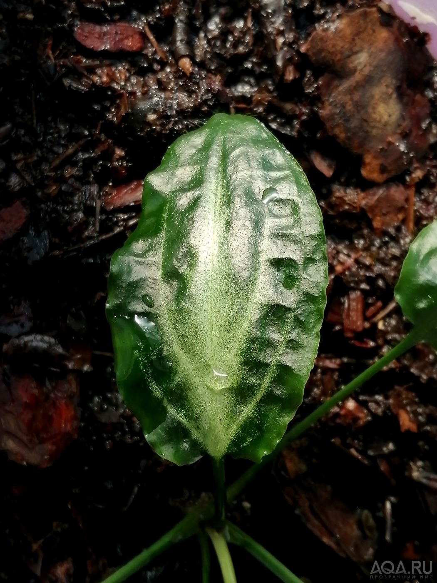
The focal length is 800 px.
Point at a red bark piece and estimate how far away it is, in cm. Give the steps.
Pixel: (371, 89)
Edges: (351, 10), (396, 173)
Size in the image = sqrt((396 - 351)^2 + (173 - 10)^2) = 169 px
Real size: about 2.6 cm
Distance from the camera = focal length * real size / size in the image = 800 * 2.6 / 169 = 12.3 cm
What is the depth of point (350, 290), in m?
0.123
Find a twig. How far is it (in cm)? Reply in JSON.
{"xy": [155, 43], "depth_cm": 12.8}
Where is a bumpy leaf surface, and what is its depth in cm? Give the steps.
Pixel: (220, 294)
Edges: (197, 457), (240, 116)
Size in the image = sqrt((240 - 197)^2 + (457 - 116)^2) = 344 px
Real size: about 4.3 cm
Distance from the camera = focal length * real size / size in the image = 800 * 4.3 / 344 = 10.0 cm
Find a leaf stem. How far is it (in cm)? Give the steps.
Pixel: (324, 410)
Edges: (226, 494), (418, 332)
Size in the image = sqrt((418 - 226)^2 + (494 - 332)^2) = 251 px
Real size: about 3.4 cm
Distance from the camera = focal length * real size / size in the image = 800 * 3.4 / 251 = 10.8 cm
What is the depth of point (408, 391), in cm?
12.1
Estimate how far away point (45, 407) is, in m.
0.117
